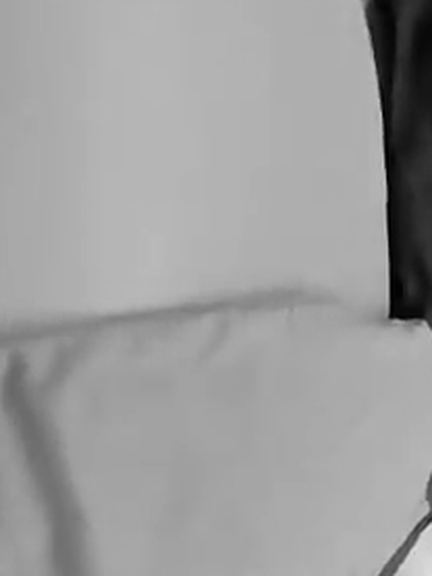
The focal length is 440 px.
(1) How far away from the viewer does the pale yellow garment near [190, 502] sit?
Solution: 0.181 m
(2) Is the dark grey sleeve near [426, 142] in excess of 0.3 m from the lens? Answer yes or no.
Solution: no
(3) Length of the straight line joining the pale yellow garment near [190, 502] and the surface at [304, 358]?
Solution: 0.085 m
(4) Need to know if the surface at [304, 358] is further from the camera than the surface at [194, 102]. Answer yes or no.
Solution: yes
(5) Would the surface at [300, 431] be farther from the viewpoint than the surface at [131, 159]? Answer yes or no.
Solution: yes
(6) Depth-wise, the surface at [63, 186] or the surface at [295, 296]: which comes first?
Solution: the surface at [63, 186]
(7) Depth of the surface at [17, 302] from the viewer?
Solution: 0.126 m
